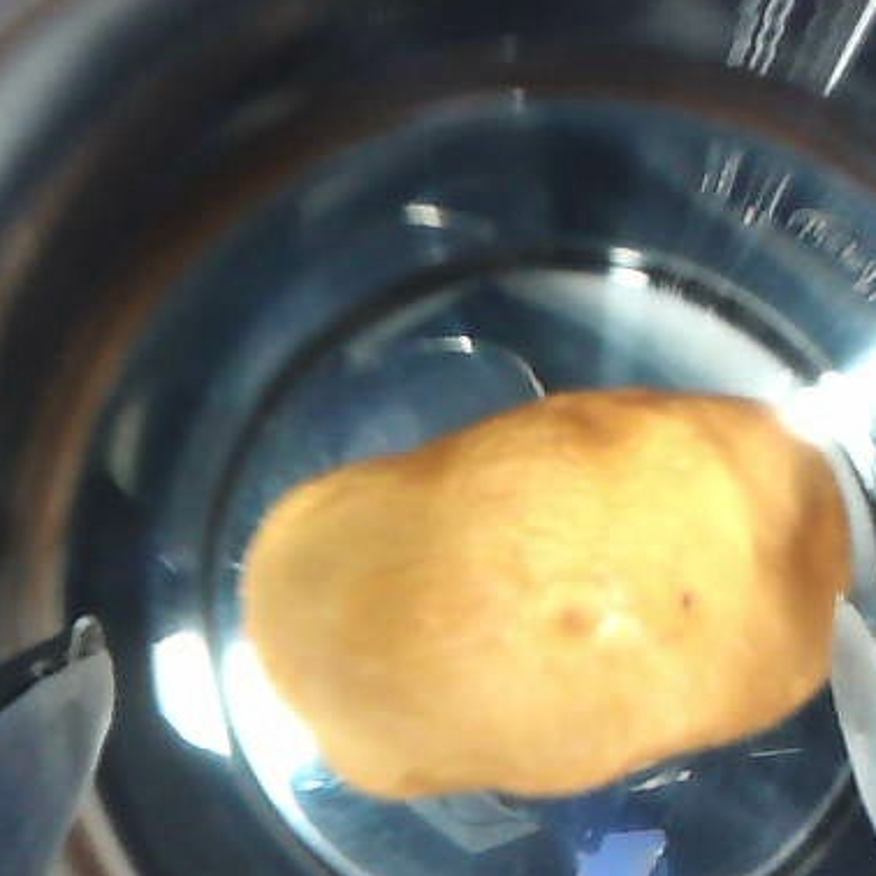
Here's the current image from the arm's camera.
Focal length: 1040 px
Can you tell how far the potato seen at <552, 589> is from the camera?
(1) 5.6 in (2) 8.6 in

(1)

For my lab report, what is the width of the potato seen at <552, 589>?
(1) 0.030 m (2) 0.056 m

(2)

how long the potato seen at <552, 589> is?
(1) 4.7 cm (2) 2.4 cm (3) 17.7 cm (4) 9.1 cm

(4)

